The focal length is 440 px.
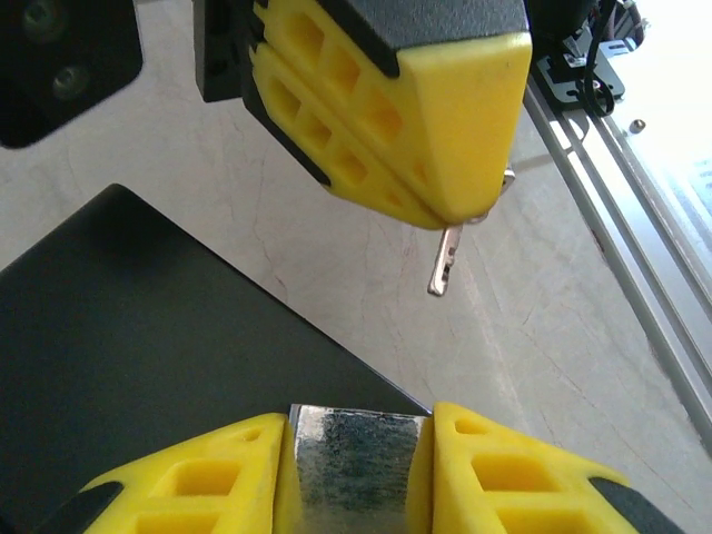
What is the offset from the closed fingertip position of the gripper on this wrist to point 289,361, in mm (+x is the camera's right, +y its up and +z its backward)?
(-15, 13, -12)

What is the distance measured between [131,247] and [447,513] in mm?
98

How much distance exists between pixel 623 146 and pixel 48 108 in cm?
40.7

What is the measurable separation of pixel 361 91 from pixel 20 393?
0.101 meters

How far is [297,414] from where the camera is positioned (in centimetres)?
8.4

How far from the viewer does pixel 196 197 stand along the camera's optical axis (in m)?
0.321

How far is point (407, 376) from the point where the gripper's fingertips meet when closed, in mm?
192

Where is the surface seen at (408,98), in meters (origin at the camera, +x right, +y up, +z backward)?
(0.011, 0.032, -0.083)

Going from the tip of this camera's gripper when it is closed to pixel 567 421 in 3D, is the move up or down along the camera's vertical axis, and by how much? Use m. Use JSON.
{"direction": "down", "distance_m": 0.061}

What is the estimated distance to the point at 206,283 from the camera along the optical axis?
0.368 ft

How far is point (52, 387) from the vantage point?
0.098 meters

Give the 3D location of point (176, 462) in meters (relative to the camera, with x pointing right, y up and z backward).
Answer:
(-0.027, -0.031, -0.068)

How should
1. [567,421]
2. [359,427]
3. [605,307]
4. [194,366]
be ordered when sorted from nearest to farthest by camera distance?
[359,427] → [194,366] → [567,421] → [605,307]

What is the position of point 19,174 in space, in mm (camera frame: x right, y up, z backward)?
(-245, 70, -321)

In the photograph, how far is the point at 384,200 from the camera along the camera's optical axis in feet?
0.357

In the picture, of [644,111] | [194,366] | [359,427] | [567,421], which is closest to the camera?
[359,427]

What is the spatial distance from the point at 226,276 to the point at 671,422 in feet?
0.996

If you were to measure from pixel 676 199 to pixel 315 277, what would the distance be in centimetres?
29.7

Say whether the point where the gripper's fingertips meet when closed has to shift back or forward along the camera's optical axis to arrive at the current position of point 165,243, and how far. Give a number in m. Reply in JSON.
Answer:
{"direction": "forward", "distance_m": 0.023}

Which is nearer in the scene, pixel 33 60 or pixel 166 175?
pixel 33 60

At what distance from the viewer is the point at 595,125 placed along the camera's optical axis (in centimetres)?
37.5

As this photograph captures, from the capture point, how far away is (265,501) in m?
0.063

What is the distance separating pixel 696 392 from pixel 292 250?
0.286 metres

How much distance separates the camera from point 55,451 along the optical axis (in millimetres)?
93

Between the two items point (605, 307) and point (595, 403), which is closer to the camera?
point (595, 403)

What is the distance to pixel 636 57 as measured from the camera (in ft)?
1.357

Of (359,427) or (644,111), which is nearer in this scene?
(359,427)
